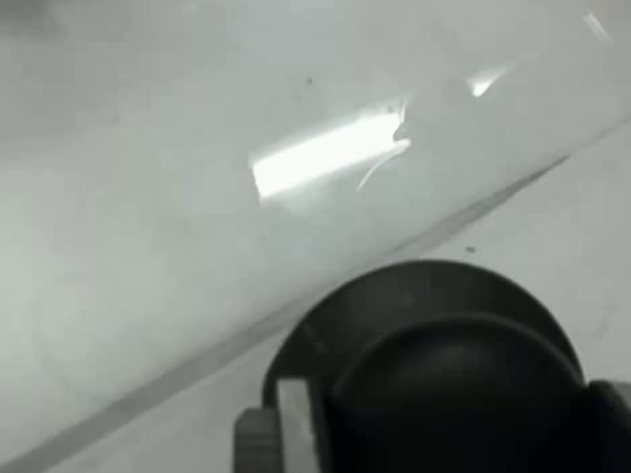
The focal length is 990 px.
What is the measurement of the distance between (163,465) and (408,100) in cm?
10.0

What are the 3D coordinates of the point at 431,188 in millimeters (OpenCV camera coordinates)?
(26, -11, 230)

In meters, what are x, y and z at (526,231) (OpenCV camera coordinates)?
(0.049, -0.001, 0.234)

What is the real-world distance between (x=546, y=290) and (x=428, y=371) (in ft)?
0.282

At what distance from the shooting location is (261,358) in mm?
223

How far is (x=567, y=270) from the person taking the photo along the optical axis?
236 mm

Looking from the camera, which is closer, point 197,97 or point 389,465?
point 389,465

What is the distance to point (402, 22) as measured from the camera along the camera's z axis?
0.751 ft

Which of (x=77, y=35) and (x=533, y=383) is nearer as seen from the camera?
(x=533, y=383)

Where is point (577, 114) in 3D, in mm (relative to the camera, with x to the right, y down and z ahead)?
(61, -28, 237)

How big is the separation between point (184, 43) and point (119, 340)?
6.7cm

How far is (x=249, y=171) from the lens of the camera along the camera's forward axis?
0.730 ft

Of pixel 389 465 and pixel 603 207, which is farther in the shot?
pixel 603 207

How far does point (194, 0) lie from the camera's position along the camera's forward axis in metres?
0.221

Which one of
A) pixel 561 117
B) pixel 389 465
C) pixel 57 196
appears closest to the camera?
pixel 389 465

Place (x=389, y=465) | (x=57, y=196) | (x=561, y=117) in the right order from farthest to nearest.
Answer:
(x=561, y=117) > (x=57, y=196) > (x=389, y=465)

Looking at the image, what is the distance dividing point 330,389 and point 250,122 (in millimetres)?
82

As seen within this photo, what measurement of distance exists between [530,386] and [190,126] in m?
0.100

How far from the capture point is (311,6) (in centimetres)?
22.5

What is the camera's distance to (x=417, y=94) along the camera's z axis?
229mm

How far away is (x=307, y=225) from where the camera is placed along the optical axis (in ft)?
0.737

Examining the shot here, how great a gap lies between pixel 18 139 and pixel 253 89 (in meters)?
0.052

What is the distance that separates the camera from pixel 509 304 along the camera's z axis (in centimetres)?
17.3
